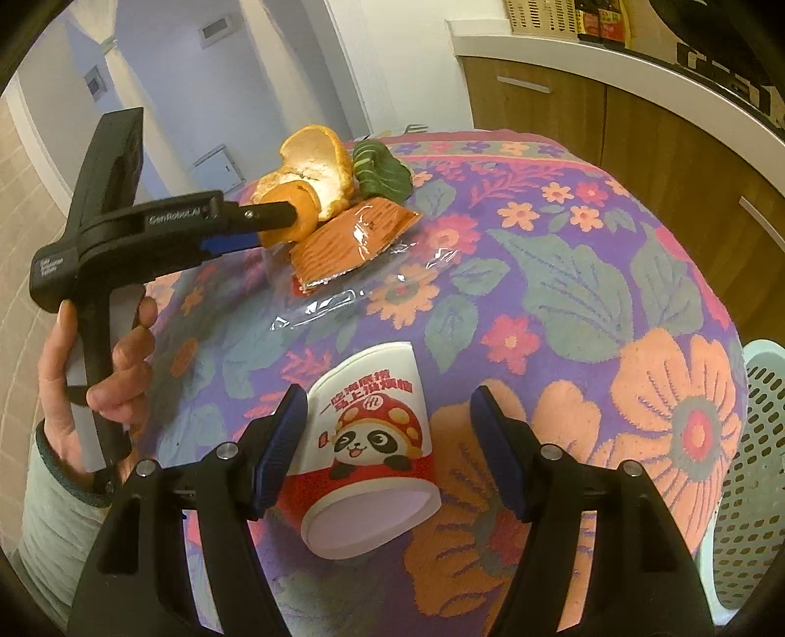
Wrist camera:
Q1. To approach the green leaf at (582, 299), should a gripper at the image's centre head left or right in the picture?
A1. right

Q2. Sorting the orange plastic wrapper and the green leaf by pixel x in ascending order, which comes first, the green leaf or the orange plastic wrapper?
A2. the orange plastic wrapper

